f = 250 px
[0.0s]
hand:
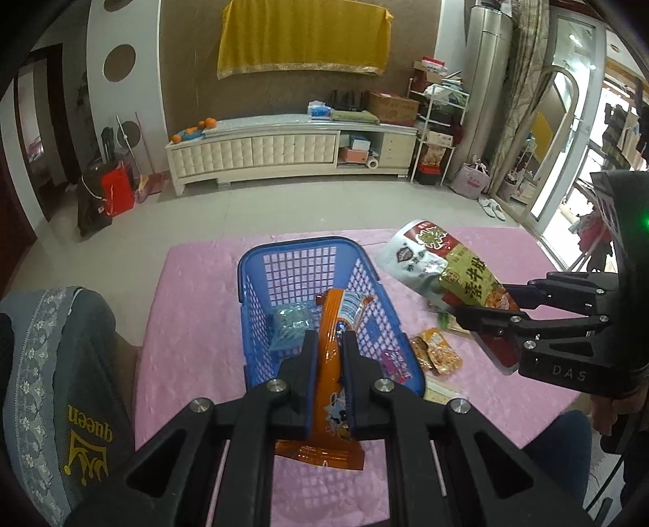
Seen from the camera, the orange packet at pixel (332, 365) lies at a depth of 0.098 metres.
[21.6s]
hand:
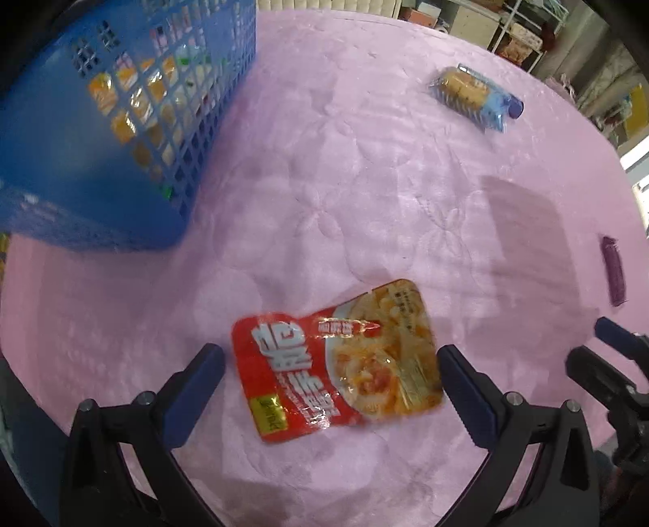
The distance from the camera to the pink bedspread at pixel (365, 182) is 0.153 metres.
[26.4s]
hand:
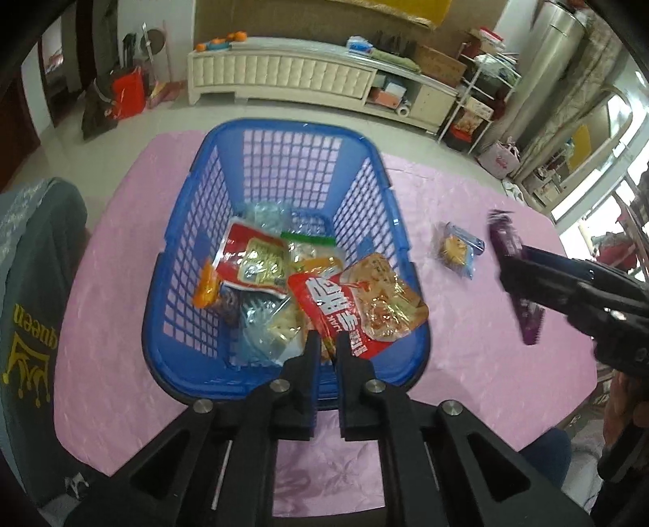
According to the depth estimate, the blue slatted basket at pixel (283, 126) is 0.221 metres from the camera.
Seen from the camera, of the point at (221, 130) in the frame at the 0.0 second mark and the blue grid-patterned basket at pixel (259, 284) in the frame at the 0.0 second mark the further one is the point at (221, 130) in the frame at the 0.0 second mark.
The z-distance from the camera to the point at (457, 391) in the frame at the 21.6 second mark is 0.086 metres.
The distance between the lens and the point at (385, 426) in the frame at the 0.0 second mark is 0.063 metres.
